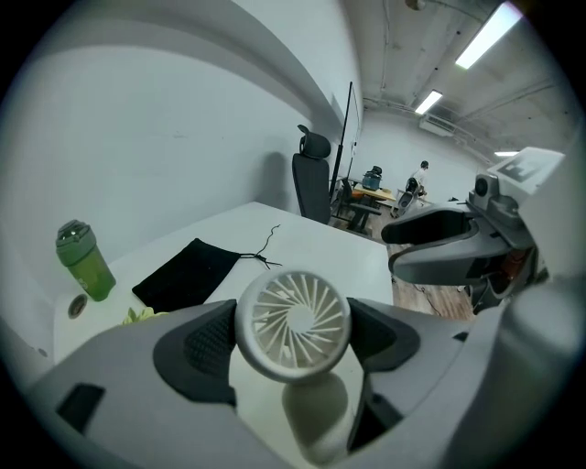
Operator: Assess if the black pouch near 187,274 is at a larger distance from the camera than the table near 317,245.
Robot: no
Operator: which one closer to camera, the white fan near 293,318 or the spot at 248,106?
Robot: the white fan near 293,318
Operator: What's the camera's distance to the spot at 318,112?
Robot: approx. 108.5 cm
Operator: camera to the spot at 232,134 distance pls
Robot: approx. 48.6 cm
